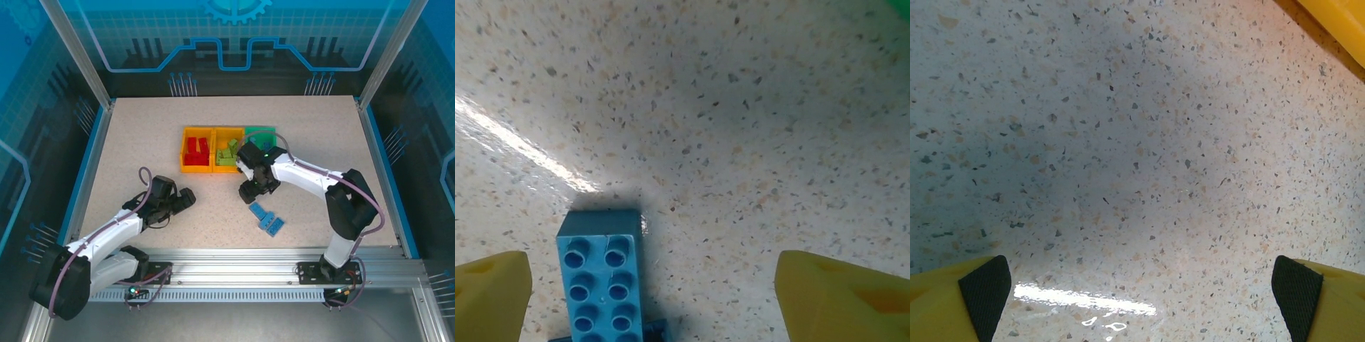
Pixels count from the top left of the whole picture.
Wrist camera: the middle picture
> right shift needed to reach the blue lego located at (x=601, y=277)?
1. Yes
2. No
2.
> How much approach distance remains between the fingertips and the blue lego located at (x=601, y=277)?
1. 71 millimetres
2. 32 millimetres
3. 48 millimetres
2.
